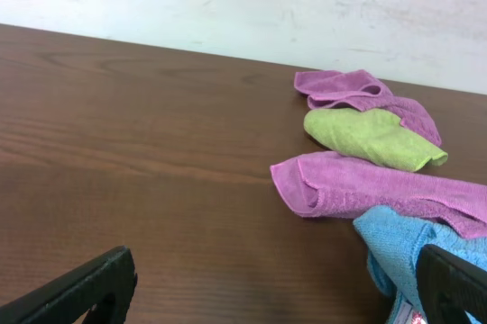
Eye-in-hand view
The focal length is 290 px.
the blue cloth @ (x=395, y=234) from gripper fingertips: 16 cm
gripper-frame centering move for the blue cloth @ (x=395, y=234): right 9 cm, down 7 cm
